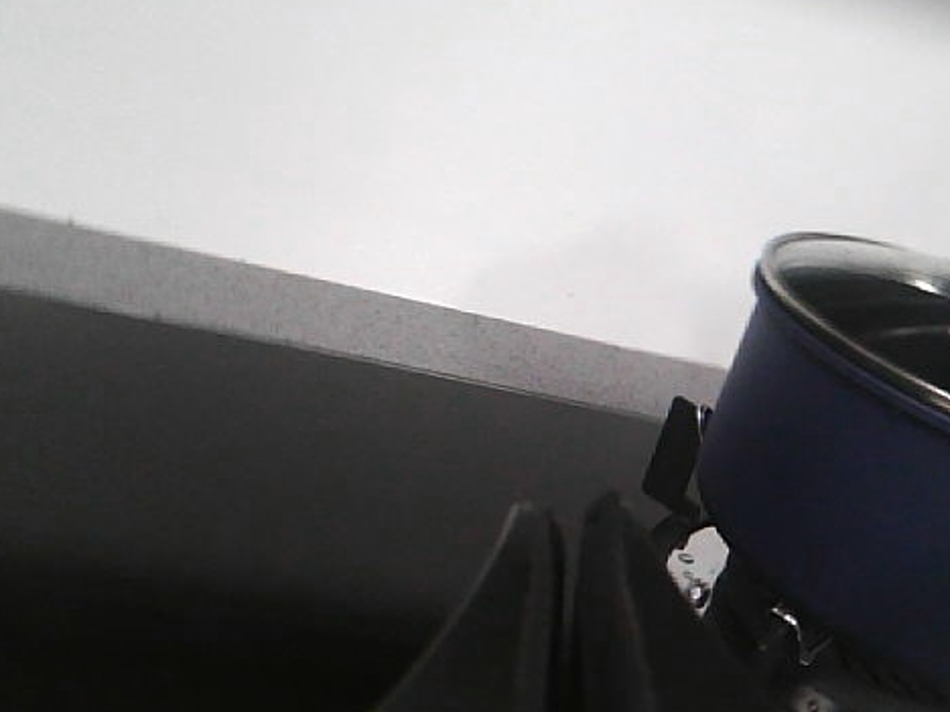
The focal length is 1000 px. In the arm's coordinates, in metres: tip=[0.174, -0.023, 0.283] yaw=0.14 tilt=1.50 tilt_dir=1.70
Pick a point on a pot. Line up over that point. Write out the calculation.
Pot: pixel (920, 516)
Going straight down, the gripper lands: below the picture
Gap right in the picture ≈ 0.119 m
Gap up in the picture ≈ 0.138 m
Picture right, in the arm's axes = (cos(yaw), sin(yaw)) = (cos(0.14), sin(0.14)) = (0.990, 0.140)
Picture up, in the arm's axes = (-sin(yaw), cos(yaw)) = (-0.140, 0.990)
Move = gap right × picture right + gap up × picture up = 0.119 × (0.990, 0.140) + 0.138 × (-0.140, 0.990) = (0.098, 0.153) m
New position = tip + move = (0.174, -0.023) + (0.098, 0.153) = (0.272, 0.130) m
Length of the move = √(0.098² + 0.153²) = 0.182 m
Lined up already (within 0.02 m)? 0.182 ≥ 0.02, so no
